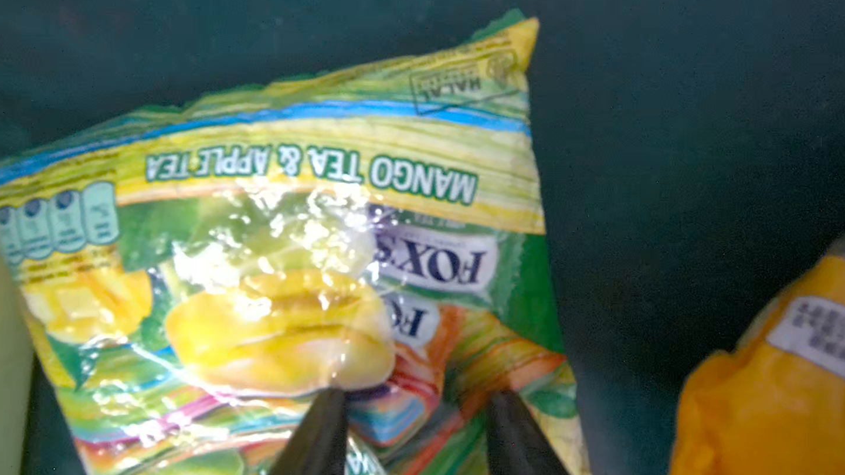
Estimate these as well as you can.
(1) How far do the fingertips need to slide left or right to match up with the yellow mango bag located at (817, 458)?
Solution: That's 6.5 cm to the right.
(2) I'd like the distance from the camera to the yellow mango bag located at (817, 458).
Solution: I'd estimate 6.3 cm.
